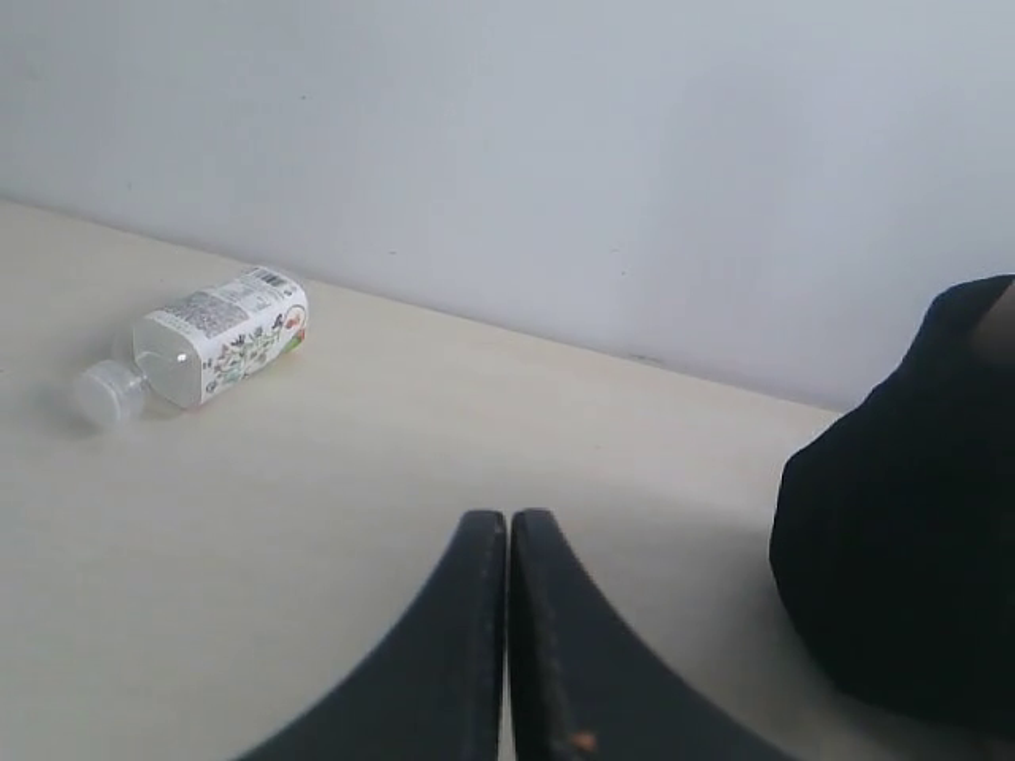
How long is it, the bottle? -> approximately 175 millimeters
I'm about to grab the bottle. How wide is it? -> approximately 69 millimeters
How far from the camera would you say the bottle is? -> approximately 528 millimeters
